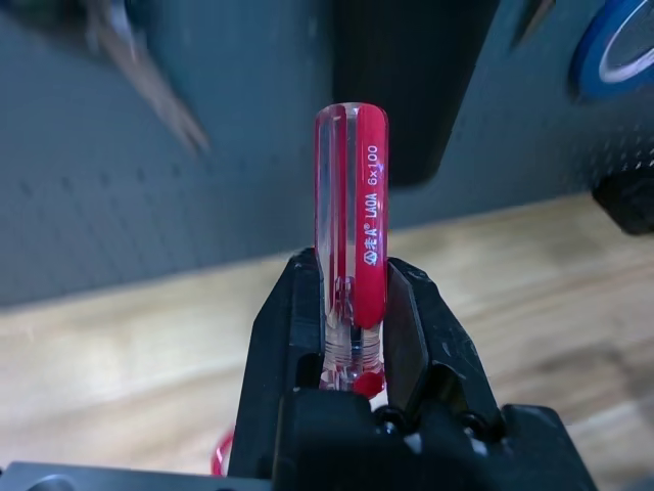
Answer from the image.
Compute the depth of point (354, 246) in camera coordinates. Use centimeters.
11.4 centimeters
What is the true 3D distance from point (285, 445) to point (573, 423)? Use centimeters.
36.1 centimeters
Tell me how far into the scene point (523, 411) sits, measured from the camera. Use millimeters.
69 millimeters
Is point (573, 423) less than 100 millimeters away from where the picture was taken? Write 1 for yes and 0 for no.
0
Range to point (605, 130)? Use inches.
17.3 inches
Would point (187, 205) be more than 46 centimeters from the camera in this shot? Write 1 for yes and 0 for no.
0
